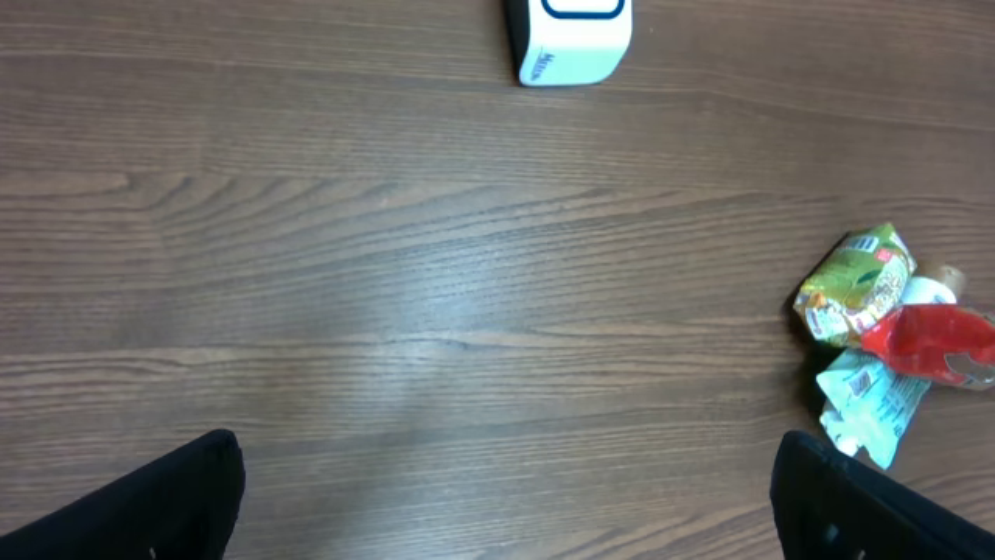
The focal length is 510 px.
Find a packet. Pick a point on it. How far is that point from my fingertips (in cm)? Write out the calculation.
Where the fingertips would meet: pixel (494, 460), depth ≈ 9.5 cm
Packet: pixel (851, 293), depth ≈ 44.5 cm
Ahead = object depth - fingertip depth = 44.5 - 9.5 = 35.0 cm
Right of the fingertips ≈ 31.3 cm
Down from the fingertips ≈ -2.3 cm
Distance = sqrt(ahead^2 + right^2 + down^2) = sqrt(35.0^2 + 31.3^2 + (-2.3)^2) = 47.0 cm
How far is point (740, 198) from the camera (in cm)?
48.4
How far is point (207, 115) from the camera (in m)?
0.372
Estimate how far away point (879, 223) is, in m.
0.525
